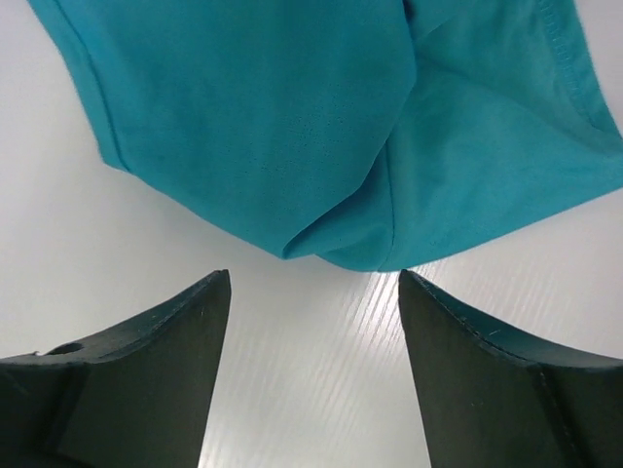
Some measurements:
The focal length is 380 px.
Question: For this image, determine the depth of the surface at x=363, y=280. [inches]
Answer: 8.3 inches

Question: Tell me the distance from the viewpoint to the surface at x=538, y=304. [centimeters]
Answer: 21.5 centimeters

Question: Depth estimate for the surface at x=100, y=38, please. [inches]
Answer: 7.5 inches

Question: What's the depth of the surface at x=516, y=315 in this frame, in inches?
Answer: 8.5 inches

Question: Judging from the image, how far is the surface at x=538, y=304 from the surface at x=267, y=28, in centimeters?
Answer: 20.5 centimeters

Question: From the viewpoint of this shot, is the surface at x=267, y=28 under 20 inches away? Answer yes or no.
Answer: Yes

